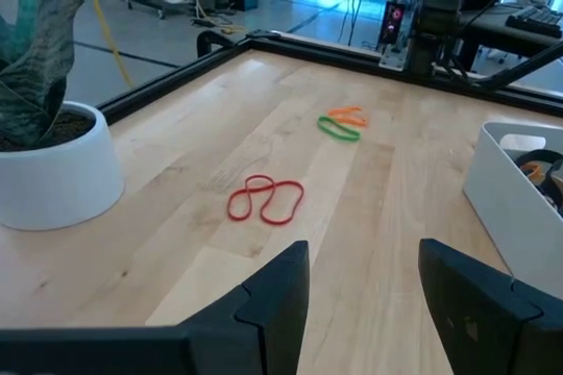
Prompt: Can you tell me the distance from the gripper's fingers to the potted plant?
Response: 0.263 metres

